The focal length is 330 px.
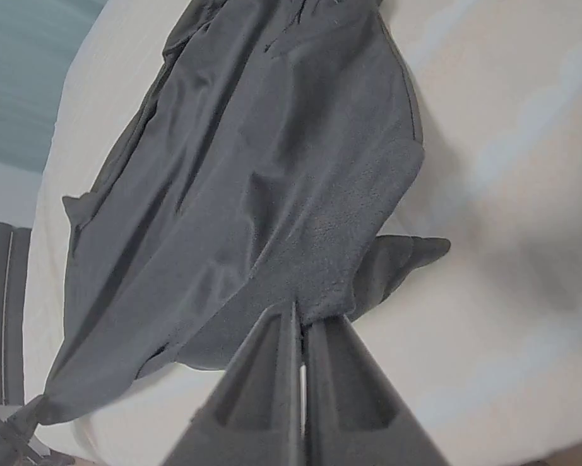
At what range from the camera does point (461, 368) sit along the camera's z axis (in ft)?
0.450

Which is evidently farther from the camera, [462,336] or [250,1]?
[250,1]

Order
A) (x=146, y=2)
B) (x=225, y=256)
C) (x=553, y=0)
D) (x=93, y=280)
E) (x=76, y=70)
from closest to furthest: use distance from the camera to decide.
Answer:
(x=553, y=0) → (x=225, y=256) → (x=93, y=280) → (x=146, y=2) → (x=76, y=70)

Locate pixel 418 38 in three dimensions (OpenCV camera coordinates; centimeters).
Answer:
(7.4, -10.6, 15.5)

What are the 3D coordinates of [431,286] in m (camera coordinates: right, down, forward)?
(0.064, 0.027, 0.149)

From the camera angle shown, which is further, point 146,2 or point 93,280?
point 146,2

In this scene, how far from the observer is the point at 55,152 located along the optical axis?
2.875ft

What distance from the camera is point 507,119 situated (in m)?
0.126

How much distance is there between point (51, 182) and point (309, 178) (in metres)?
0.926

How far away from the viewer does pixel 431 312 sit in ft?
0.485

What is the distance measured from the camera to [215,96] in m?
0.262

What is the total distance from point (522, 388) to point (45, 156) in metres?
2.750

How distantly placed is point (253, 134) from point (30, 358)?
0.887 metres

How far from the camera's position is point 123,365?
31.4 cm

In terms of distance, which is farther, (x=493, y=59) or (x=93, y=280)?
(x=93, y=280)

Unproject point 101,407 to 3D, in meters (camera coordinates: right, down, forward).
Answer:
(-0.225, 0.226, 0.365)

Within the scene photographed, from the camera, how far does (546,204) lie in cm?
11.6

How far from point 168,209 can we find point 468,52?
0.905ft

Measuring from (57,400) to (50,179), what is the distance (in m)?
0.668

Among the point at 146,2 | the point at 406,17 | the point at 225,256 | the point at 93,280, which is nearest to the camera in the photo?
the point at 406,17

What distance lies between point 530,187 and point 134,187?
0.378 metres

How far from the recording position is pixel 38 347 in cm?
64.3

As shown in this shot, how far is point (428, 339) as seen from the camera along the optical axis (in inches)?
5.82
